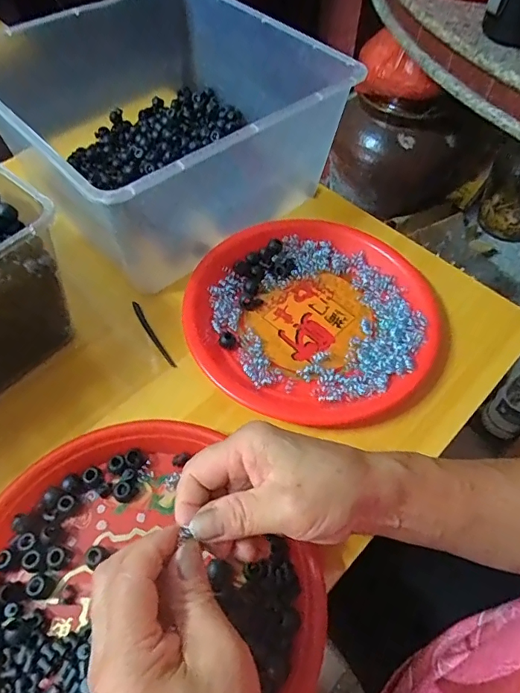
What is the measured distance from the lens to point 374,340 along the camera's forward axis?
43.6cm

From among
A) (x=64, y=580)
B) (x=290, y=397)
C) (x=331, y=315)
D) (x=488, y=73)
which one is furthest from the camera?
(x=488, y=73)

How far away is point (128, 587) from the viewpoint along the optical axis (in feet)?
0.70

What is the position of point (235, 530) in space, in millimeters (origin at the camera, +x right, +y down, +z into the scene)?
(-13, 96, 247)

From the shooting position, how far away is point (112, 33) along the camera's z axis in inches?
22.96

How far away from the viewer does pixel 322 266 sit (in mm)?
491

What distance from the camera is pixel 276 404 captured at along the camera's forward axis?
15.74 inches

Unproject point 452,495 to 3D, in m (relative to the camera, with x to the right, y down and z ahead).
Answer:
(0.117, 0.090, 0.288)

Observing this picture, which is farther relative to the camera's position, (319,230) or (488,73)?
(488,73)

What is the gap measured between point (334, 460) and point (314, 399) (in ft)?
0.52

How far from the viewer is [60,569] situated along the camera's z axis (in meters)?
0.33

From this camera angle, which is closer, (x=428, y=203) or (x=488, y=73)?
(x=488, y=73)

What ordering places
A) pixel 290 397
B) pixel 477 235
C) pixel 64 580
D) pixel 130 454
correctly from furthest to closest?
pixel 477 235 → pixel 290 397 → pixel 130 454 → pixel 64 580

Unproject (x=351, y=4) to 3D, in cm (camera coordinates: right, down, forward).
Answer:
(19.2, -71.7, 99.6)

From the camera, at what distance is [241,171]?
1.780 feet

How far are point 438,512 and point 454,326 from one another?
226mm

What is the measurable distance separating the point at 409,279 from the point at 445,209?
862 millimetres

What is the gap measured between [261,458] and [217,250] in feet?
0.93

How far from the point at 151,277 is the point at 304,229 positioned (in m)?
0.17

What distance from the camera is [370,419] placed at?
0.40 metres

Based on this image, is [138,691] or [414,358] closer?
[138,691]

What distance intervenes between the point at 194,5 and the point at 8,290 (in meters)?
0.44

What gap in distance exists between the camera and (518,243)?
3.917 ft
